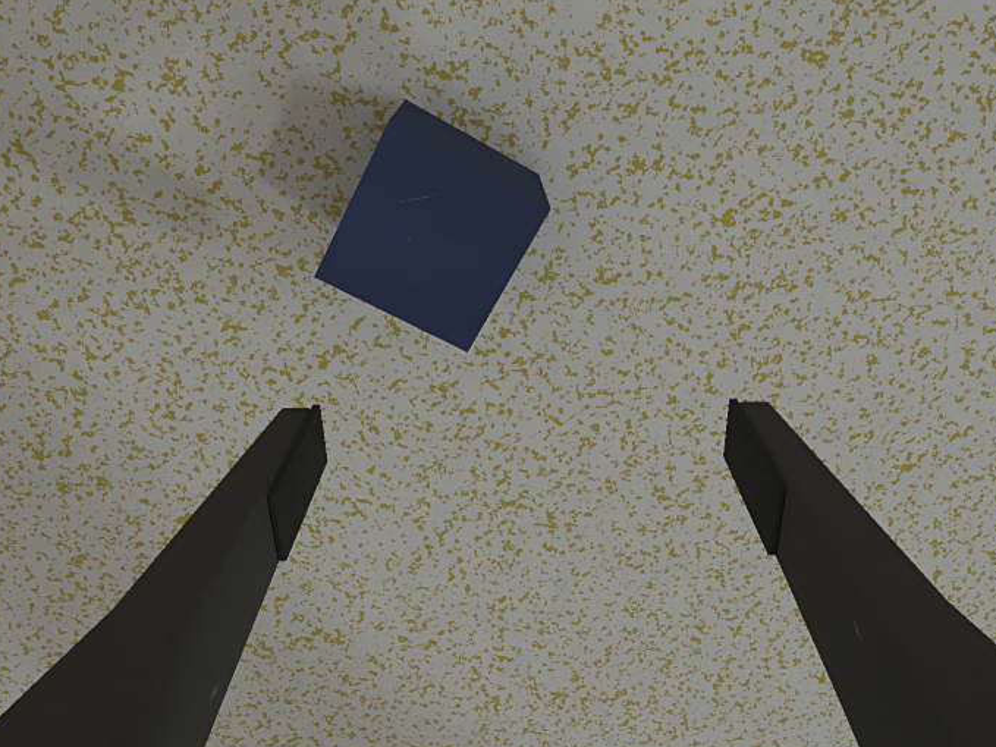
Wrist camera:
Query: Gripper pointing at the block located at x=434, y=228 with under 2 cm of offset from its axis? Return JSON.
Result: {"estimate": false}
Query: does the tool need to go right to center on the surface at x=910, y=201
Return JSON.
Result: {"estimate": true}
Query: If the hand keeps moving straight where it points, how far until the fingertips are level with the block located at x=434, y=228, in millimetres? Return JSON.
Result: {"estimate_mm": 27}
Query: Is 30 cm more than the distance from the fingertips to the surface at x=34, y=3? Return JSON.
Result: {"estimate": true}
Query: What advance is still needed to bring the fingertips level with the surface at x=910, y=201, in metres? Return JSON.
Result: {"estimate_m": 0.065}
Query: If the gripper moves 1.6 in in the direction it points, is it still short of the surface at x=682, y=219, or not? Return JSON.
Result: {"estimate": true}
